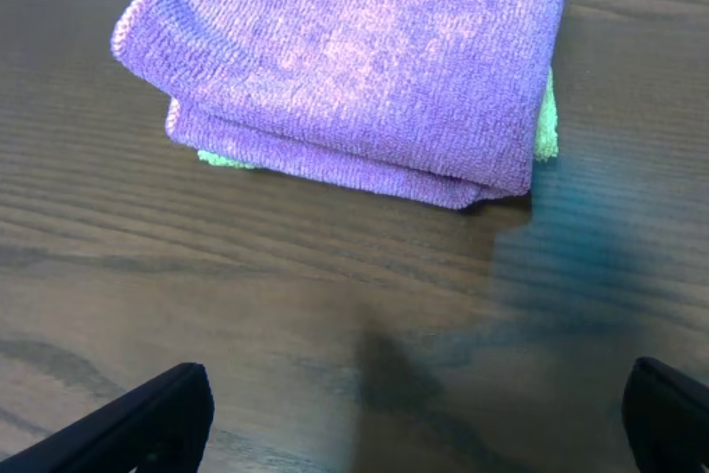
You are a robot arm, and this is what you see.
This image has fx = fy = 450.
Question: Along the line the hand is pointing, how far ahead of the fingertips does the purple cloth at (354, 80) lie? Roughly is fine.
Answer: about 9 cm

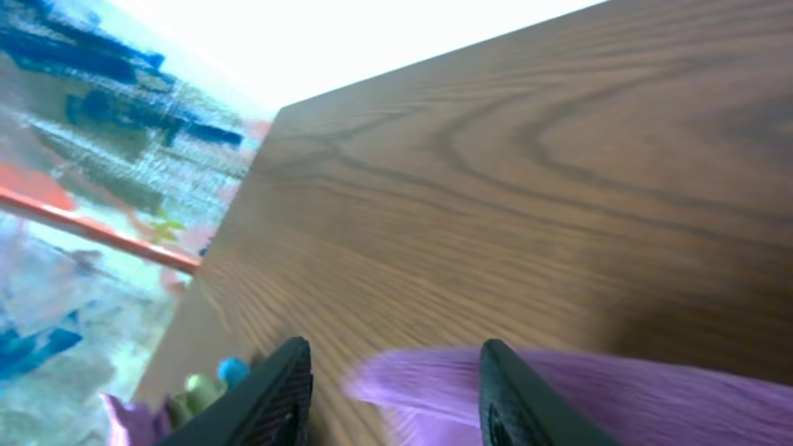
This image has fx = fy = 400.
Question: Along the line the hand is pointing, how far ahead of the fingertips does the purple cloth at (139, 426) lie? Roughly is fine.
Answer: about 13 cm

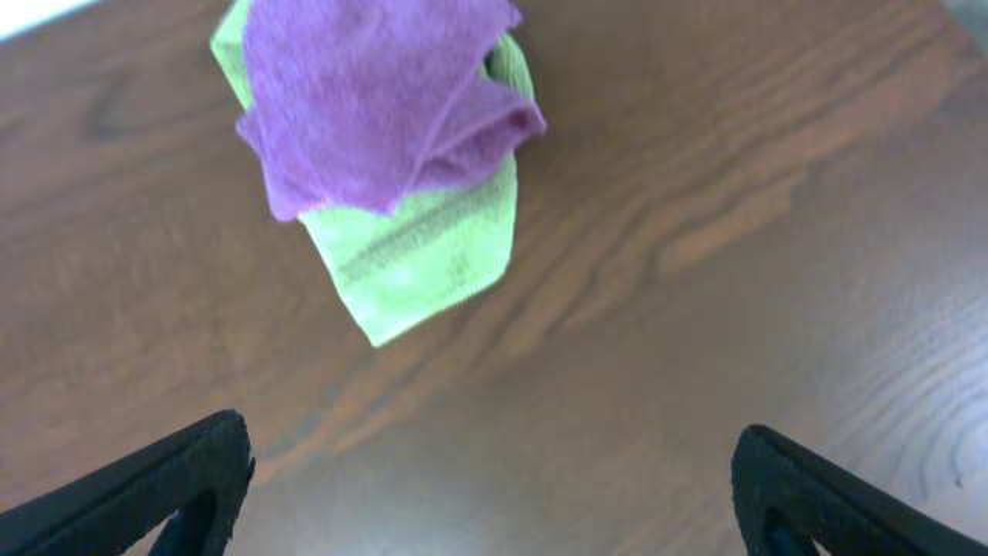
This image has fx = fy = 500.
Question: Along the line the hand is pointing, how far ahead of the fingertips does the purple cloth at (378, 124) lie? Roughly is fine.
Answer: about 22 cm

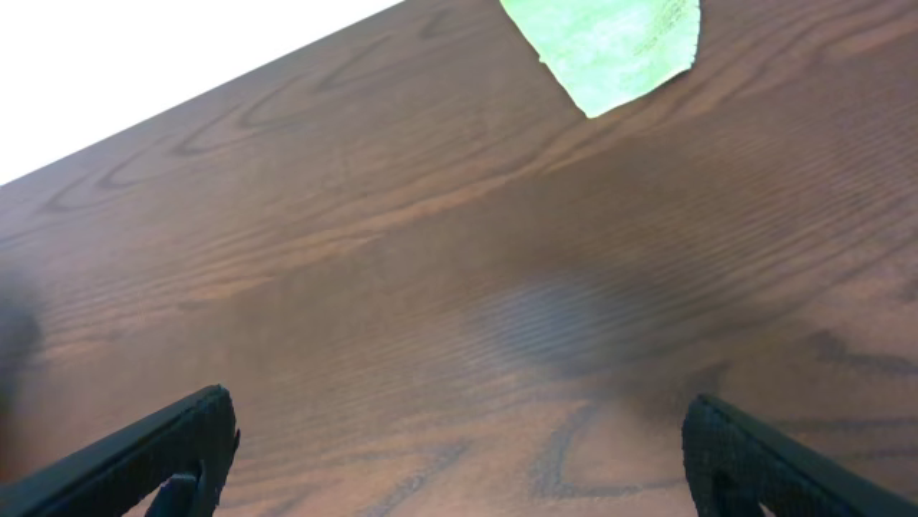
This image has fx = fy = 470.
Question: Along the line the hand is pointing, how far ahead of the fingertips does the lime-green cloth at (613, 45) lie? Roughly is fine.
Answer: about 38 cm

